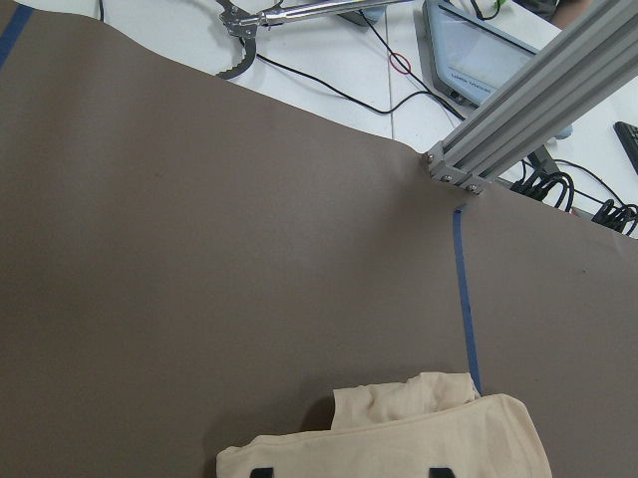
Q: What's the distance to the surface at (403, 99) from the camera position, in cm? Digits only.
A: 69.5
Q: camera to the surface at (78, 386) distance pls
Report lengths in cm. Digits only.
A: 25.3
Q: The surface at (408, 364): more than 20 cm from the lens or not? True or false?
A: True
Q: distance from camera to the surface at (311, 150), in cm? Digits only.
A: 41.2
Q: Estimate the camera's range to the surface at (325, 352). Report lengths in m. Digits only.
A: 0.331
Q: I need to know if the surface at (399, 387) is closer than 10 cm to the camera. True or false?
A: False
